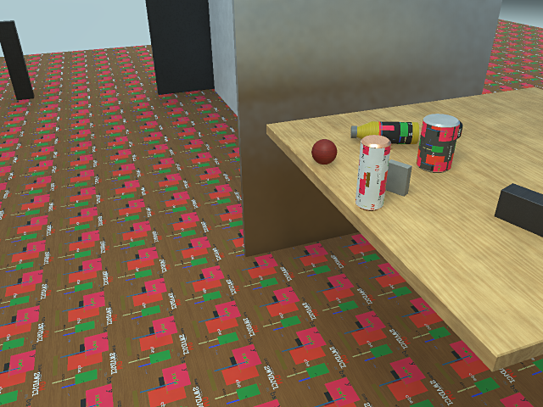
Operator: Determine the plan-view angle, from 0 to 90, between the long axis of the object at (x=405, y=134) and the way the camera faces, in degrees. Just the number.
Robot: 85
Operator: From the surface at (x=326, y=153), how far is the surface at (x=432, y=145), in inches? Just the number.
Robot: 8.7
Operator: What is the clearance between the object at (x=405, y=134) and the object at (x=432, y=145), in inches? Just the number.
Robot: 2.6
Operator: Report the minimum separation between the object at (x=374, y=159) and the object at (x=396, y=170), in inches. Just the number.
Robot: 1.8
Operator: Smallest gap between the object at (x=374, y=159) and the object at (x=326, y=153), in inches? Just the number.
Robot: 5.7
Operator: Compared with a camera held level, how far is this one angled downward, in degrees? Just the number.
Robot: 30
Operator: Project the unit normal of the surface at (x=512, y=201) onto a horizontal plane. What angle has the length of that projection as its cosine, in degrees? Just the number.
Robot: 0
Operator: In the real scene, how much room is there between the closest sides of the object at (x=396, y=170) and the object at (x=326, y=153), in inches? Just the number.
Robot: 5.4
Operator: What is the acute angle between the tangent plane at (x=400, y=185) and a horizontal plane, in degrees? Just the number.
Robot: 90
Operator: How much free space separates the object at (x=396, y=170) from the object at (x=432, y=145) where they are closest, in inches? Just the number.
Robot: 4.5
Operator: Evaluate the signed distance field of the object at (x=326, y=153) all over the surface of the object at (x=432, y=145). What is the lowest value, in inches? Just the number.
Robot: 6.9
